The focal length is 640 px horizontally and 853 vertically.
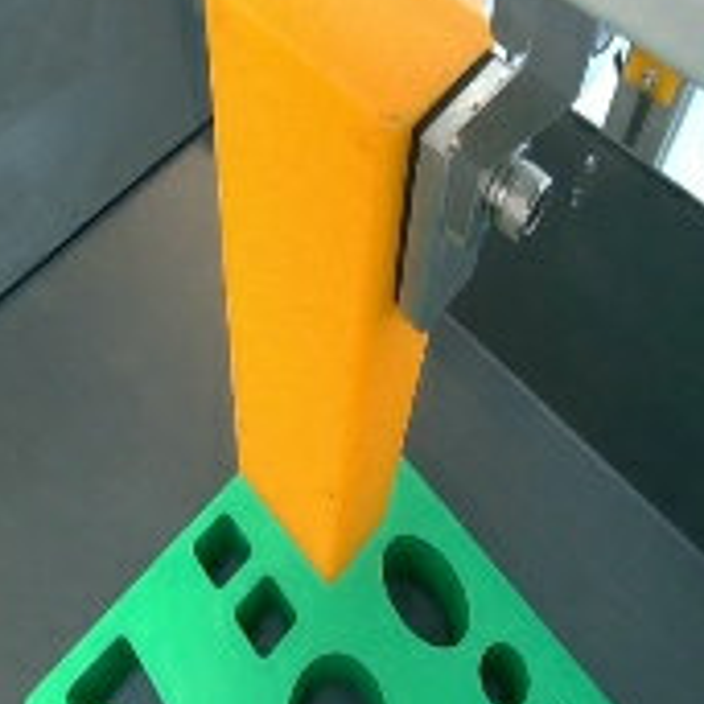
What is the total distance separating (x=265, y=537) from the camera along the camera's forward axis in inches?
14.77

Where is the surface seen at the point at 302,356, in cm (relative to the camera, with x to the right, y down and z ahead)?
(-1.3, 0.1, 16.5)

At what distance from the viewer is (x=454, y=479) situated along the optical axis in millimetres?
452

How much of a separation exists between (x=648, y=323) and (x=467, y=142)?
340 mm

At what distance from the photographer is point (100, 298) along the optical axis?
1.646 ft

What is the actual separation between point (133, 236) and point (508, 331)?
309 mm

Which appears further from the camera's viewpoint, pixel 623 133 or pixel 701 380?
pixel 623 133

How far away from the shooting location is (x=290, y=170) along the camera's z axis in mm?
131

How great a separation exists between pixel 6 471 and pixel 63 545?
0.213ft

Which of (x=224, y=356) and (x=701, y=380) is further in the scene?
(x=224, y=356)

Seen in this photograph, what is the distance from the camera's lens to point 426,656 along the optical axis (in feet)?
1.156

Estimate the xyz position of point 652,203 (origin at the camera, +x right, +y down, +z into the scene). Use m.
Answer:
(0.171, -0.064, 0.379)

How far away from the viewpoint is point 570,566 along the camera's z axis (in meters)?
0.431

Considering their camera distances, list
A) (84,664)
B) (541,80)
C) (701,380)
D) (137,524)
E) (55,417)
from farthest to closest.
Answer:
(55,417)
(137,524)
(701,380)
(84,664)
(541,80)

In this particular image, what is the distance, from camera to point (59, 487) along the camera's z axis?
0.433 m

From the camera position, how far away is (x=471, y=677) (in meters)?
0.350

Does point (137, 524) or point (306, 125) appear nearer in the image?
point (306, 125)

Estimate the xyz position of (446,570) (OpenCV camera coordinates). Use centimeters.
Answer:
(5.4, 9.5, 38.2)

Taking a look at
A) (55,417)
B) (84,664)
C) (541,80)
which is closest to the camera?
(541,80)

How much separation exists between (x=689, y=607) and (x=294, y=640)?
0.255m

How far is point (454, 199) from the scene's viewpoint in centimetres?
11.2

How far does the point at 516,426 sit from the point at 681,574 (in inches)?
4.84

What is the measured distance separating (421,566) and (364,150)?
317 mm
